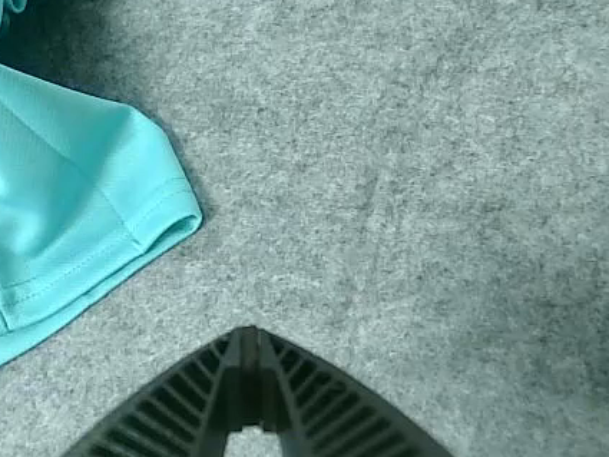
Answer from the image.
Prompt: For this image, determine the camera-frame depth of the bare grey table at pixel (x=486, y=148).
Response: Roughly 9.1 inches.

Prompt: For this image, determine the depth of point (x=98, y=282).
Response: Roughly 9.9 inches.

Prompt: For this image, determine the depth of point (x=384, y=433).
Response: Roughly 3.8 inches.

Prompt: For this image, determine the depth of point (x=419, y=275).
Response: Roughly 8.9 inches.

